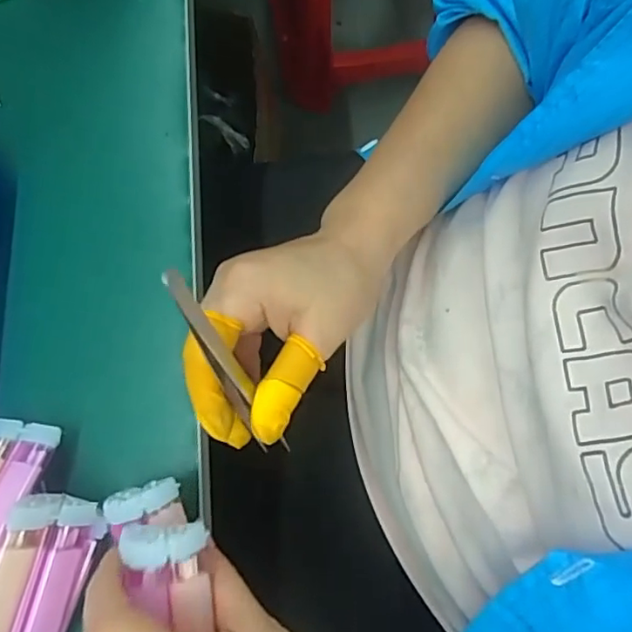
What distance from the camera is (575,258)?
0.224 meters

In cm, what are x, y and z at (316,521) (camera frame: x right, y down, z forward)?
(0.2, 14.4, 43.2)

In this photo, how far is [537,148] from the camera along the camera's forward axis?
23.5 centimetres

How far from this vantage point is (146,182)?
0.356m

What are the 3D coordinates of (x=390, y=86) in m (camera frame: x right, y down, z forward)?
(0.156, -0.482, 1.102)

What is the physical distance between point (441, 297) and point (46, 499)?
225mm

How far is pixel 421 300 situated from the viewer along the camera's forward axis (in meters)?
0.346

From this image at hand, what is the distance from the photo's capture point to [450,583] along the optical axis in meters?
0.342

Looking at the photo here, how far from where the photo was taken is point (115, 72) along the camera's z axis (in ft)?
1.159

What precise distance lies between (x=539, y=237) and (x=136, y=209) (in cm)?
24.8

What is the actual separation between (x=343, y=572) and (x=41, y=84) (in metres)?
0.386

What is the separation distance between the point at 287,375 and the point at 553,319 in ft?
0.397

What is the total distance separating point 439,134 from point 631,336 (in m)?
0.164

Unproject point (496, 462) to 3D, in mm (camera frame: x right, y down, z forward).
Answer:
(88, 68, 280)

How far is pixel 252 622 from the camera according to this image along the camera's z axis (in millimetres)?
257

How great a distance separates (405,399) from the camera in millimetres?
337

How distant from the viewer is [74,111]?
35.3 cm

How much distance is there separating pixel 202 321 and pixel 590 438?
15.7 centimetres
